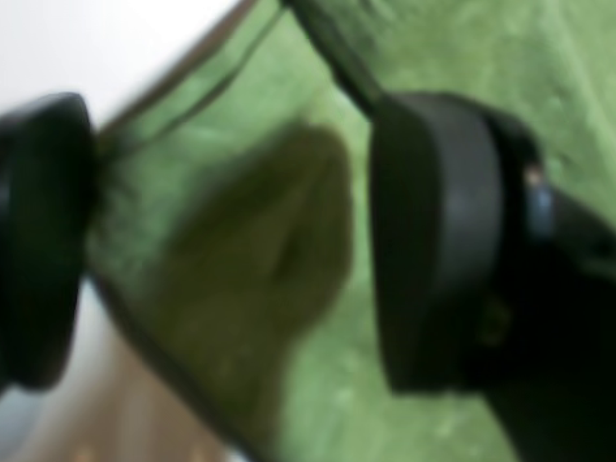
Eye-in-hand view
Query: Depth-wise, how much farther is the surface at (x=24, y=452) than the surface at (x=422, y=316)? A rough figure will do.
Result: 3 cm
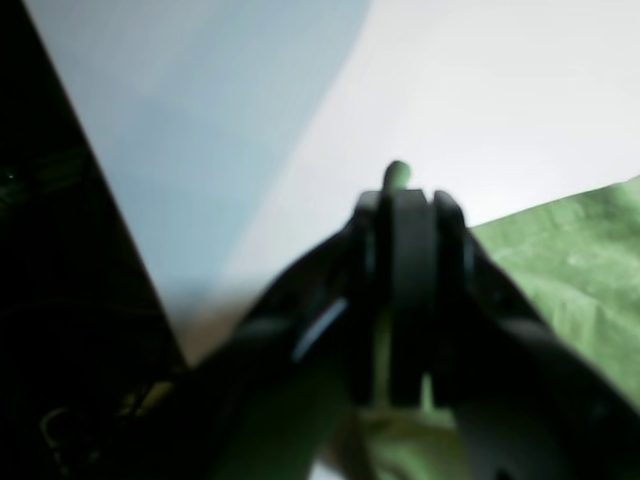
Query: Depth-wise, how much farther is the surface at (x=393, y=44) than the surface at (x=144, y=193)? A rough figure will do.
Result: 6 cm
